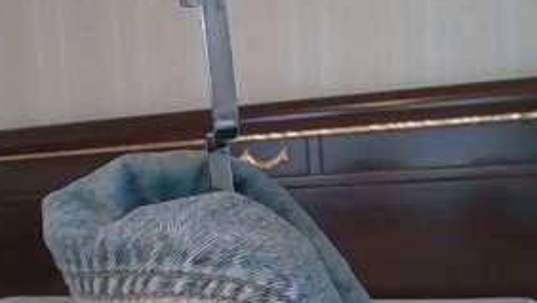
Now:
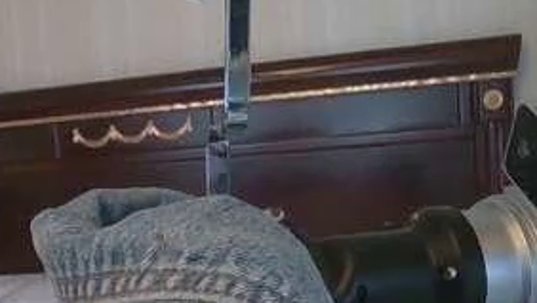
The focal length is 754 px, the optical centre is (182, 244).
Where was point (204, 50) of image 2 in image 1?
[301, 81]
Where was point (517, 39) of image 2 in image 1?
out of view
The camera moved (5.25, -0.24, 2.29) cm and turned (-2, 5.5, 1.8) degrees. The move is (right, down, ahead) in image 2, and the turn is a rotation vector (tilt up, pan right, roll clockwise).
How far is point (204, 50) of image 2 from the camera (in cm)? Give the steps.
Same point in image 1: (301, 81)
Lens distortion: small
With the camera's turn undone = (301, 81) rotated by (2, -5.5, -1.8) degrees = (223, 52)
Shift in x = 223 - 204 = 19 px
Pixels from centre = 223 - 182 = 41 px
Depth = (focal length * move right - pixels from centre * move ahead) / shift = (754 * 5.25 - 41 * 2.29) / 19 = (3958.5 - 93.89) / 19 = 3864.61 / 19 = 203.4 cm
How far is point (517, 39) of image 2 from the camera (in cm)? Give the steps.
Same point in image 1: out of view, so can't triangulate
Depth by eye: about 171.7 cm
